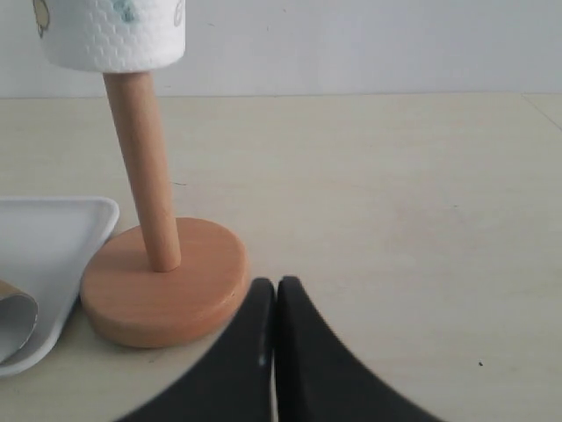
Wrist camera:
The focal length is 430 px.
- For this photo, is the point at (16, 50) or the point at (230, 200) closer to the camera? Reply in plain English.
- It's the point at (230, 200).
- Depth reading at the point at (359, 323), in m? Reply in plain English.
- I'd say 0.312 metres.
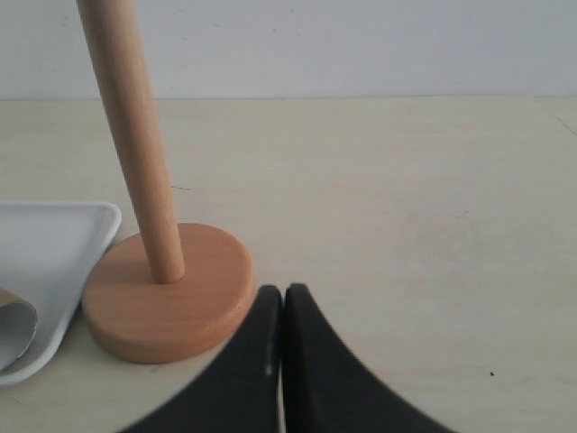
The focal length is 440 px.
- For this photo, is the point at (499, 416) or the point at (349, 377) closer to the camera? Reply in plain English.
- It's the point at (349, 377).
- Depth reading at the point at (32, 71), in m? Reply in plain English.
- I'd say 0.643 metres.
